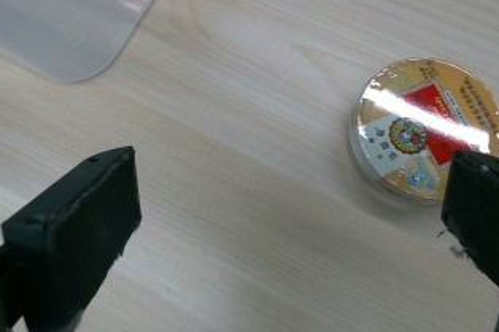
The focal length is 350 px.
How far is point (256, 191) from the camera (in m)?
0.179
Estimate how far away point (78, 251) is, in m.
0.067
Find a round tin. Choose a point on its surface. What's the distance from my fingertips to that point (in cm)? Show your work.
Where the fingertips would meet: at (287, 161), depth ≈ 11.2 cm
Round tin: at (428, 113), depth ≈ 16.3 cm
Forward = object depth - fingertip depth = 16.3 - 11.2 = 5.1 cm
Right of the fingertips ≈ 7.1 cm
Down from the fingertips ≈ -2.0 cm
Distance = √(forward² + right² + down²) = √(5.1² + 7.1² + (-2.0)²) = 9.0 cm
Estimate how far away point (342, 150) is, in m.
0.184
